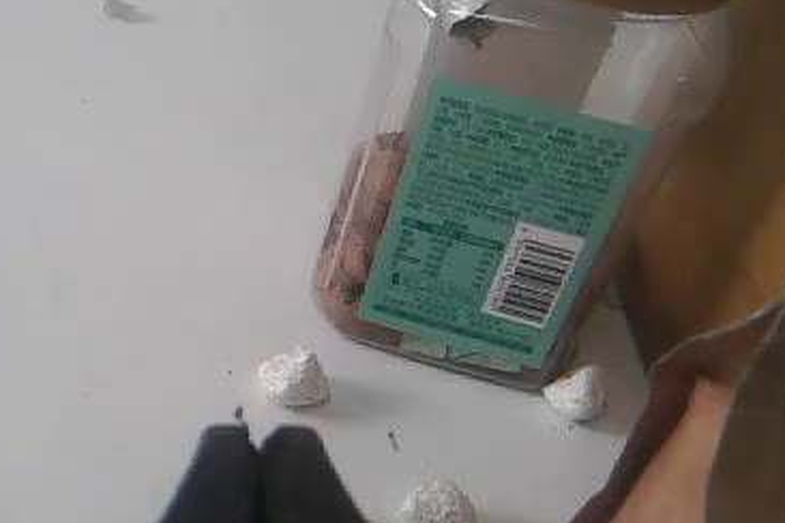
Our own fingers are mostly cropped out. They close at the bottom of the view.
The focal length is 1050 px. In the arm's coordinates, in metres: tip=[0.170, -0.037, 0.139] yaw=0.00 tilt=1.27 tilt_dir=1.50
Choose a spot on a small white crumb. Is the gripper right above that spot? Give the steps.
Small white crumb: at (294, 380)
Going straight down, the gripper lands: below the image
Offset right in the image ≈ 0.041 m
Offset up in the image ≈ 0.148 m
Image right, in the arm's axes = (cos(yaw), sin(yaw)) = (cos(0.00), sin(0.00)) = (1.000, 0.000)
Image up, in the arm's axes = (-sin(yaw), cos(yaw)) = (0.000, 1.000)
Move = offset right × image right + offset up × image up = 0.041 × (1.000, 0.000) + 0.148 × (0.000, 1.000) = (0.041, 0.148) m
New position = tip + move = (0.170, -0.037) + (0.041, 0.148) = (0.211, 0.111) m
Length of the move = √(0.041² + 0.148²) = 0.154 m
Lined up (within 0.02 m)? 0.154 ≥ 0.02, so no
